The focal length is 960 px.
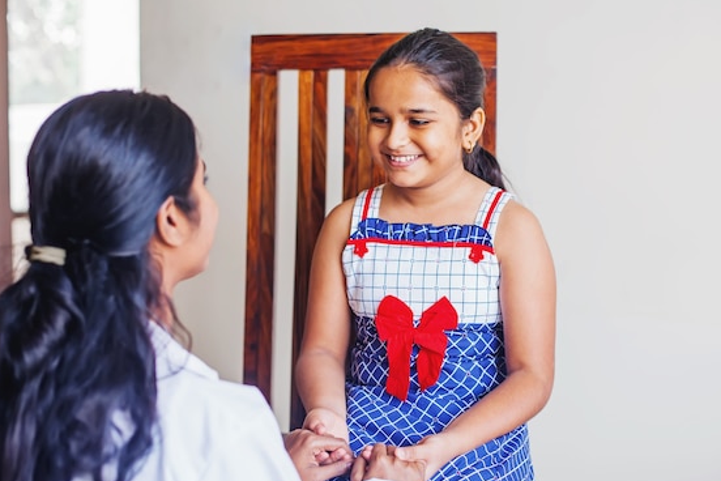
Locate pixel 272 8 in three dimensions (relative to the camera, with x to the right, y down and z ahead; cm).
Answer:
(-17, -45, 189)

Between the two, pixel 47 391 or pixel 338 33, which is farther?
pixel 338 33

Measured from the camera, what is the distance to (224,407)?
89 cm

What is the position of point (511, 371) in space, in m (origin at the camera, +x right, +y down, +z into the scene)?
(0.22, 0.19, 1.39)

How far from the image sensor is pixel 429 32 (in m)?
1.42

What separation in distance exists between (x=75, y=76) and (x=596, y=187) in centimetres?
331

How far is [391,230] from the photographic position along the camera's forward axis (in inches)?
57.7

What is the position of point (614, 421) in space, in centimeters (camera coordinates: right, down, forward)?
(49, 35, 183)

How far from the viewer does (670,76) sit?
67.7 inches

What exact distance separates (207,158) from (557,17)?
29.4 inches

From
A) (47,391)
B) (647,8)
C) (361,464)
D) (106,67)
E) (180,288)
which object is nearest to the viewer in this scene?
(47,391)

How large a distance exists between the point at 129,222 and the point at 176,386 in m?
0.16

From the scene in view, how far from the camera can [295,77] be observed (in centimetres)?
187

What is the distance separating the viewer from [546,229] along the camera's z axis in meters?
1.82

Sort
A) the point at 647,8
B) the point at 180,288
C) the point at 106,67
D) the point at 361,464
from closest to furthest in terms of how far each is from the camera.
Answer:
1. the point at 361,464
2. the point at 647,8
3. the point at 180,288
4. the point at 106,67

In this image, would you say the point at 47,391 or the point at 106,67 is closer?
the point at 47,391

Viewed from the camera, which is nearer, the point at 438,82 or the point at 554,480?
the point at 438,82

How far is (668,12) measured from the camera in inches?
67.2

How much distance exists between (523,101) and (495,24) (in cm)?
15

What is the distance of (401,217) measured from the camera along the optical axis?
148cm

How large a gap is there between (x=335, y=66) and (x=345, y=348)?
1.59 feet

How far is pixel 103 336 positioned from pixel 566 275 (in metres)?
1.13

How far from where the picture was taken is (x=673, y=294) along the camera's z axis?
1761 mm
